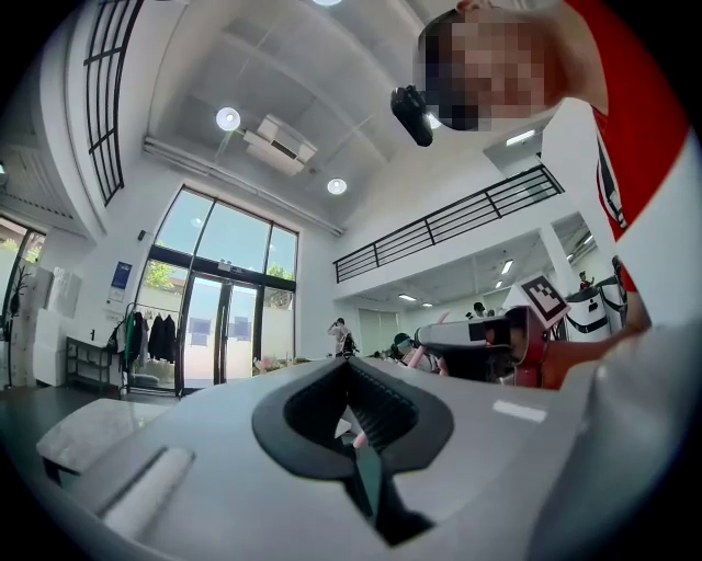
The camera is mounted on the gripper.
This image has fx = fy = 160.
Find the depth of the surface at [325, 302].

Somewhere near 4.84 meters.

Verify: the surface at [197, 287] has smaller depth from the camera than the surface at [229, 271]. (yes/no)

Yes

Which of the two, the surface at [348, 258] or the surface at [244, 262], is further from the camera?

The surface at [348, 258] is more distant.

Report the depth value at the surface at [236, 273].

3.31 meters from the camera.

